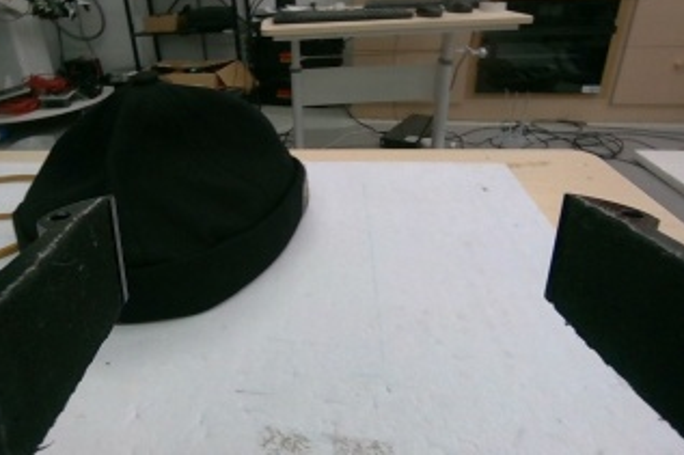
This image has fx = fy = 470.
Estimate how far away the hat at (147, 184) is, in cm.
30.2
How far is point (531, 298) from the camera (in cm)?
25.0
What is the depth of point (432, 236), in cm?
31.4
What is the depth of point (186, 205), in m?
0.267
